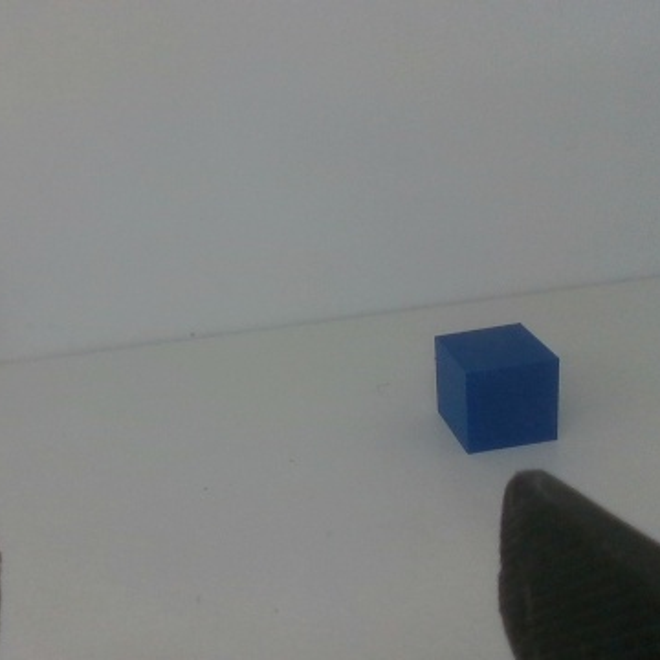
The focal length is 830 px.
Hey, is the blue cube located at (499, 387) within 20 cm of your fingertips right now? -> no
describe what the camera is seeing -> A blue cube sits on a plain white surface in front of a pale wall, with a dark gripper finger poking in at the lower right.
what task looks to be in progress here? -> The gripper seems to be approaching a small block, probably to pick it up.
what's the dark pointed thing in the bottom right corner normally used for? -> Gripping and picking up objects
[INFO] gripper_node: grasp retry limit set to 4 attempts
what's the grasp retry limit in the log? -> 4 attempts
